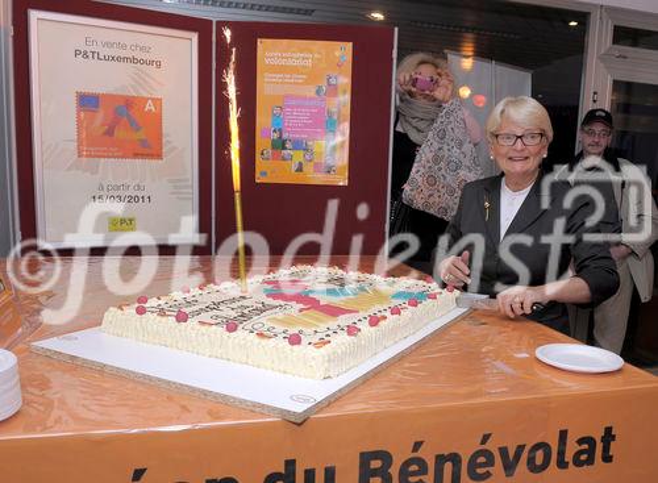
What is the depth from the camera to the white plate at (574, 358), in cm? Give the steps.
Opposite edges: (534, 352), (624, 363)
Actual size parallel to the image plane ≈ 20.7 cm
Size in the image = √((624 − 534)² + (363 − 352)²) = 91 px
Focal length ≈ 590 px
Depth = focal length × actual size ÷ size in the image = 590 × 20.7 ÷ 91 = 134.2 cm
